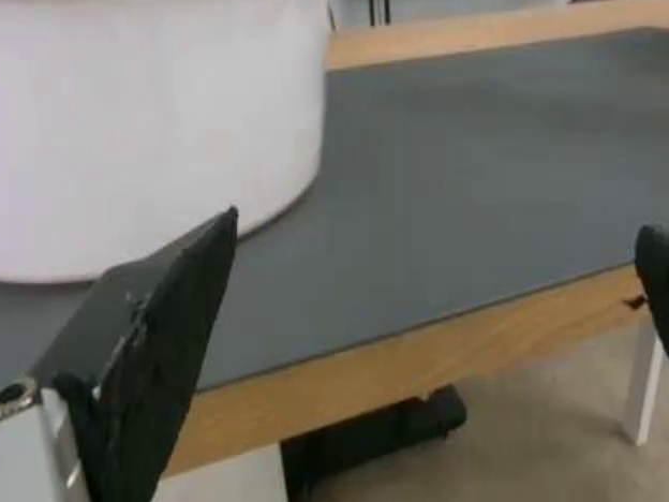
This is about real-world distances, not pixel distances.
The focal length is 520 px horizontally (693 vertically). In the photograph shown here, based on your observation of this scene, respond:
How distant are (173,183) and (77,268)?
2.13 inches

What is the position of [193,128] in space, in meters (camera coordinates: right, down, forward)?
(-0.061, -0.041, 0.238)

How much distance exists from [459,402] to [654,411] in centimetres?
51.7

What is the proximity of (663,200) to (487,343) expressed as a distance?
134mm

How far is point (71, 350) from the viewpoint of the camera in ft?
0.292

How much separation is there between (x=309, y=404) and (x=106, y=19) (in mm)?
138

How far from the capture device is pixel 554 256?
244 mm

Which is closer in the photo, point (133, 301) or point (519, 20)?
point (133, 301)

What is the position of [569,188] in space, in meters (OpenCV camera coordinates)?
(0.139, -0.028, 0.295)

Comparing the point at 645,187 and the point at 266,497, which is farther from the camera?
the point at 266,497

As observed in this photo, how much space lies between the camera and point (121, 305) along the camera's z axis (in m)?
0.097

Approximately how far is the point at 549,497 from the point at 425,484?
281 millimetres

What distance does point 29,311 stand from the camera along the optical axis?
0.814 feet

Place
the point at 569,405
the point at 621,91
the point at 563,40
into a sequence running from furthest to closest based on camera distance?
the point at 569,405
the point at 563,40
the point at 621,91

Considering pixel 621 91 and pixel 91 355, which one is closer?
pixel 91 355

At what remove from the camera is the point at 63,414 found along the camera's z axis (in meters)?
0.080

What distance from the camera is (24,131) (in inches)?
8.80

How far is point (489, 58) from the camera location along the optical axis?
0.559 meters

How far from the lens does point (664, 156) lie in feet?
1.047

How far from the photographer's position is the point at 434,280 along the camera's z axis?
23.6 centimetres

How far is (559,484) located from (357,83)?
3.144 feet

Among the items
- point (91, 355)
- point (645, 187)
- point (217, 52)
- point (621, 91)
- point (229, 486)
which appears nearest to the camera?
point (91, 355)

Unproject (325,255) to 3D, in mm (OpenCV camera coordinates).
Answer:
(-4, 2, 263)
